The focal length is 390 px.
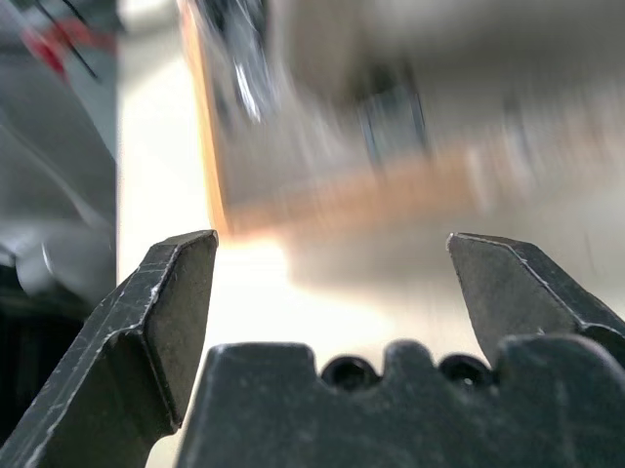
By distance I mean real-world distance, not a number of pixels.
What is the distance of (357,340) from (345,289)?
0.078 feet

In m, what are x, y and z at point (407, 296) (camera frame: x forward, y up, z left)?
(0.165, -0.027, -0.043)

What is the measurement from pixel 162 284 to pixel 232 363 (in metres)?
0.022

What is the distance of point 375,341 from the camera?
161 mm

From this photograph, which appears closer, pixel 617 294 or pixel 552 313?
pixel 552 313

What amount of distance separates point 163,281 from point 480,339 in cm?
6.9

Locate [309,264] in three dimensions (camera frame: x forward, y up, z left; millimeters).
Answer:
(183, -15, -1)

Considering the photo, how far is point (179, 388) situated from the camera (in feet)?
0.223

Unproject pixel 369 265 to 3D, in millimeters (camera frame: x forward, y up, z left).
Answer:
(176, -14, -28)

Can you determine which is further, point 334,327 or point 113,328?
point 334,327

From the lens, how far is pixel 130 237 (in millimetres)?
243

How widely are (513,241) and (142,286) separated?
75 millimetres

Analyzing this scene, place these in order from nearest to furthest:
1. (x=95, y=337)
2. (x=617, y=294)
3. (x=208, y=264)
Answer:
(x=95, y=337)
(x=208, y=264)
(x=617, y=294)

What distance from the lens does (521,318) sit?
7.1 cm

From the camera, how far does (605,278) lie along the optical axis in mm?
148

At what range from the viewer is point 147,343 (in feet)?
0.190

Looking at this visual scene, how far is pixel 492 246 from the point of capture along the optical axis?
82mm

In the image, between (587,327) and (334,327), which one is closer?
(587,327)

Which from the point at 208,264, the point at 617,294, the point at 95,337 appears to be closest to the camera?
the point at 95,337

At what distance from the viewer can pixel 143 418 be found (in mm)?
61

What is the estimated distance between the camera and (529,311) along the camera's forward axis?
6.9 cm

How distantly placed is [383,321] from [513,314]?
3.66 inches
